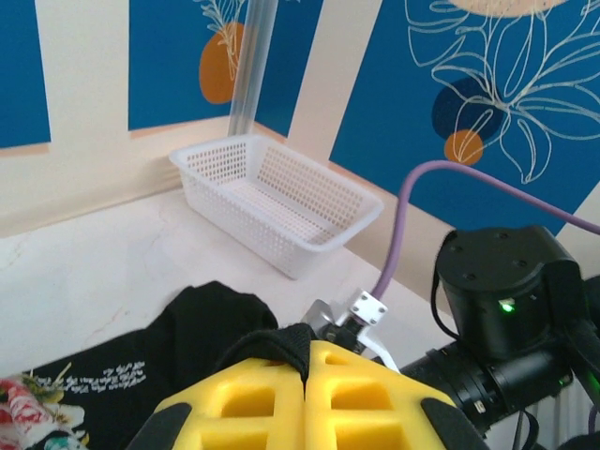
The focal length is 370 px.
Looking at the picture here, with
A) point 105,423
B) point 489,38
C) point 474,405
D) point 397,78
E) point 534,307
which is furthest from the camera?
point 397,78

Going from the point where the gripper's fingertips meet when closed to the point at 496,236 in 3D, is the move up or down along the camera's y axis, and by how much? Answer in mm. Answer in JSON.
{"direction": "up", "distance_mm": 27}

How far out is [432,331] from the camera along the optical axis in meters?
0.606

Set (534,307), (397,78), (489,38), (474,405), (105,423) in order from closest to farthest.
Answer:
1. (534,307)
2. (474,405)
3. (105,423)
4. (489,38)
5. (397,78)

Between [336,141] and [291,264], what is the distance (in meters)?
0.290

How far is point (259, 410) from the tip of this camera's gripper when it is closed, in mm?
23

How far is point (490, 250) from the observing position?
22.2cm

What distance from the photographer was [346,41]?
2.187 ft

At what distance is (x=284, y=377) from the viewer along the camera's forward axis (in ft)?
0.239

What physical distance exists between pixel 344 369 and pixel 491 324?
6.65 inches

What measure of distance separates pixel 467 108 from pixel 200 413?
2.097 ft

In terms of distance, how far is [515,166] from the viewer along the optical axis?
22.67 inches

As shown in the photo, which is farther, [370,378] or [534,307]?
[534,307]

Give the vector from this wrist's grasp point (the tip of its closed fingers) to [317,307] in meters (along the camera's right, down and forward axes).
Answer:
(0.010, 0.024, 0.167)

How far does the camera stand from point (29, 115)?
0.496 metres

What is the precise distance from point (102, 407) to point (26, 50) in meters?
0.436

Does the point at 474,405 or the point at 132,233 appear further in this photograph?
the point at 132,233

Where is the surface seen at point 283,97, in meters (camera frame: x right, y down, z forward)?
(-0.036, -0.268, 0.779)

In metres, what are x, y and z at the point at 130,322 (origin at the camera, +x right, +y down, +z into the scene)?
(-0.218, 0.126, 0.471)

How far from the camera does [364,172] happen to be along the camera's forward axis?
0.728 m

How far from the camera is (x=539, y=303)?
0.663 feet

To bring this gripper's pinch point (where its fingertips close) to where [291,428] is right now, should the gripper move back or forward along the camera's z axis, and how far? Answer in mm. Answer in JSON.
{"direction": "back", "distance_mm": 36}

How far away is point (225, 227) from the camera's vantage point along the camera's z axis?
2.180 ft

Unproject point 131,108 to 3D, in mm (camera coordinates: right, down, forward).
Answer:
(-284, -195, 616)

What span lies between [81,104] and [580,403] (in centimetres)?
88.1

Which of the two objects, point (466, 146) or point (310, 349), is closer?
point (310, 349)
